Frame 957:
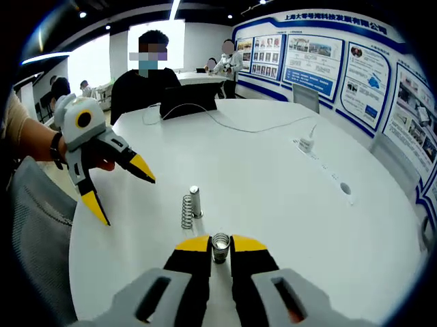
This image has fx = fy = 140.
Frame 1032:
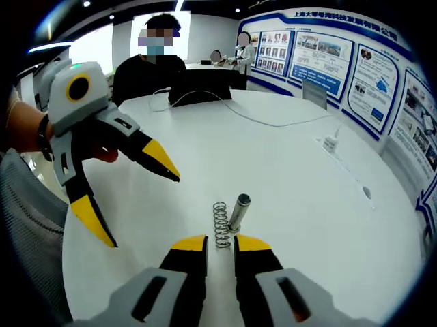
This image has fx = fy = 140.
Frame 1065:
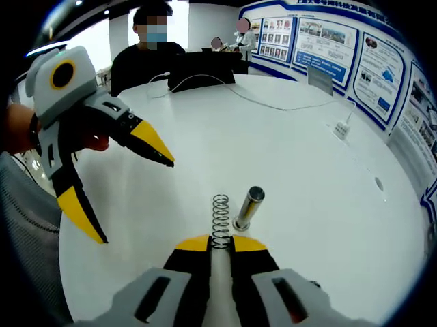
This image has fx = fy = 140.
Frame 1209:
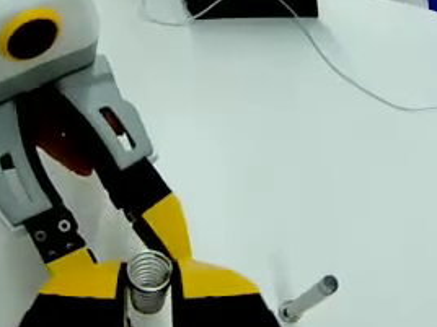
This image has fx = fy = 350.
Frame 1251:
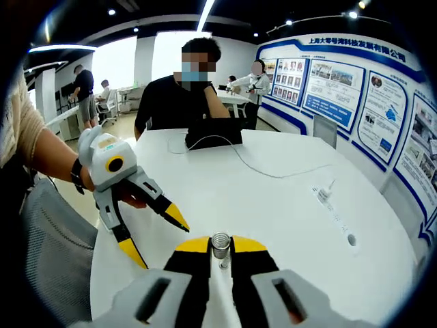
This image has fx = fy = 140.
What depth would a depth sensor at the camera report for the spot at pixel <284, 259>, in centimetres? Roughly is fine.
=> 21 cm
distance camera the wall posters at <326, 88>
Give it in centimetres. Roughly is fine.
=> 160 cm
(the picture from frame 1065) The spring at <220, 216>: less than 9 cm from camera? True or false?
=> false
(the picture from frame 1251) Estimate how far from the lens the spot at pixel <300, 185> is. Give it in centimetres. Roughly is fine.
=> 40 cm
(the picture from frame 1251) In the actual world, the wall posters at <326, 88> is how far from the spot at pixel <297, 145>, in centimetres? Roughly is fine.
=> 201 cm
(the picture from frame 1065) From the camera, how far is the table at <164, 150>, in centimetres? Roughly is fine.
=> 11 cm
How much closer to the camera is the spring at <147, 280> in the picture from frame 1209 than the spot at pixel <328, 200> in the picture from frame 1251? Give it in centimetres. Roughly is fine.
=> 23 cm
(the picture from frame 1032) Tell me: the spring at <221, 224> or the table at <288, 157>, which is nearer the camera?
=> the spring
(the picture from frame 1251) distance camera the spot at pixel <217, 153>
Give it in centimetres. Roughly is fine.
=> 51 cm
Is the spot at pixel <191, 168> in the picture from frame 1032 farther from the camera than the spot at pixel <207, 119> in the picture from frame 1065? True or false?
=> false
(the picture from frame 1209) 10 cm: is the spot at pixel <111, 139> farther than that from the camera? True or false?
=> true
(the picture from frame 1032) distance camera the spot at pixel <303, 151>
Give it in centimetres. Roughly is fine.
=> 29 cm
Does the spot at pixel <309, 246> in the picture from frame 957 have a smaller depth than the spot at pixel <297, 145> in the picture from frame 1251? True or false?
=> true
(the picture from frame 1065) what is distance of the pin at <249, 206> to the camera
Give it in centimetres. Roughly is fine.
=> 9 cm
